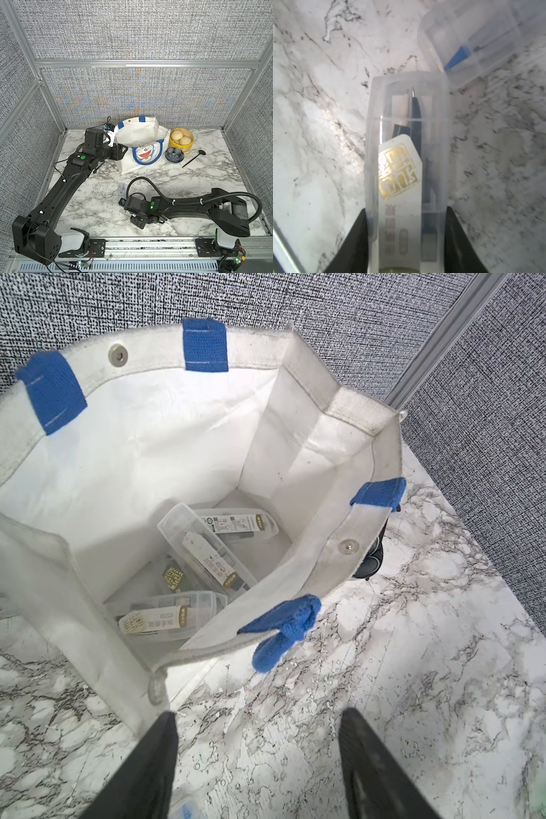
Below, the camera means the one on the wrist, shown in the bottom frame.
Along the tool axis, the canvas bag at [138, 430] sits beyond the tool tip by 0.235 metres.
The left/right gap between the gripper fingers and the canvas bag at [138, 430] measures 0.106 metres left.
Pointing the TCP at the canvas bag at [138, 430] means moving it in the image up.
